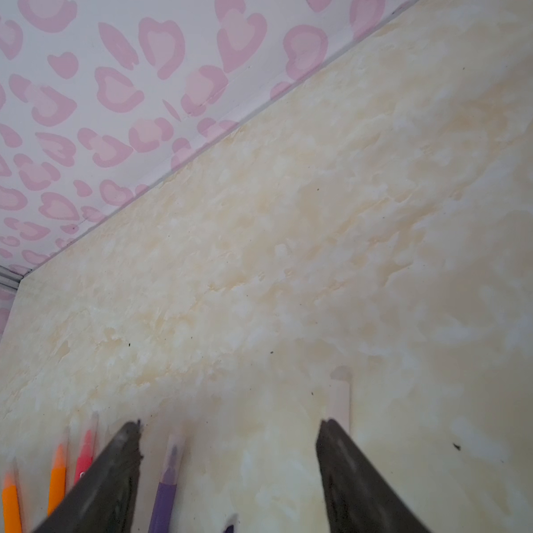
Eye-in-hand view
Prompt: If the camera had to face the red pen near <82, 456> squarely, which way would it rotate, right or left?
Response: Left

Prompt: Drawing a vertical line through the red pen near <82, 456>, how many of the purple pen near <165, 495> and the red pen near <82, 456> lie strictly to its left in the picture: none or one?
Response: None

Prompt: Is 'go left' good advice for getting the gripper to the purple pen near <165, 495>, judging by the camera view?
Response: Yes

